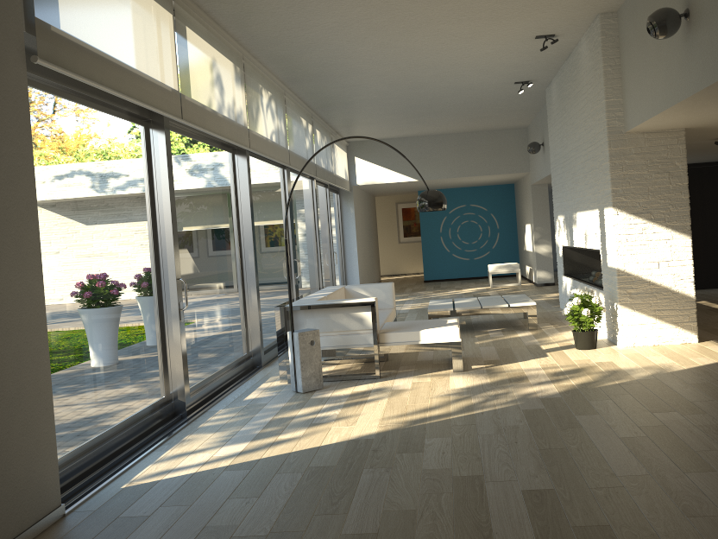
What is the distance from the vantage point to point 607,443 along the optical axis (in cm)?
399

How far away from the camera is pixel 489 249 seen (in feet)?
59.1

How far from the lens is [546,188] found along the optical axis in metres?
14.5

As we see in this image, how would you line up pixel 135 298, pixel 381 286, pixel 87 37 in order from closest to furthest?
pixel 87 37 → pixel 135 298 → pixel 381 286

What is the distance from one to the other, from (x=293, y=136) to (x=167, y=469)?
19.7ft

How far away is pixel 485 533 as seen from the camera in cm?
296

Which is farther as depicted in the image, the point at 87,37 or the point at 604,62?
the point at 604,62

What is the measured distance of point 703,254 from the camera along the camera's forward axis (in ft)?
38.1

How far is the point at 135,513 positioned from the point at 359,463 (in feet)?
3.68

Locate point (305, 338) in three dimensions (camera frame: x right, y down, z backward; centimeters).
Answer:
(-42, 53, -598)

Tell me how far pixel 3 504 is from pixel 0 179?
4.33 ft

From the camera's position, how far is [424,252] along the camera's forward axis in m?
18.2

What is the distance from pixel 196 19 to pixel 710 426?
4.60 metres

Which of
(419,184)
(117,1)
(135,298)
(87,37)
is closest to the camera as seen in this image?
(87,37)

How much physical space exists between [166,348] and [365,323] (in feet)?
5.54

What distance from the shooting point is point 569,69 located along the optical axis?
28.0ft

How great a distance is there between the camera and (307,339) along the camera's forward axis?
600 centimetres

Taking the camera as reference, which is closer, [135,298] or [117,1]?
[117,1]

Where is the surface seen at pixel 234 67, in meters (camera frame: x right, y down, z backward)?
(-1.13, -1.83, -6.95)

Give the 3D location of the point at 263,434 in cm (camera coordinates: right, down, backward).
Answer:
(-59, 102, -480)

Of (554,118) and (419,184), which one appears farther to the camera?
(419,184)

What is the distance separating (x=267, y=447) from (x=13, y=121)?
2.22 meters

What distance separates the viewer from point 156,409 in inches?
208
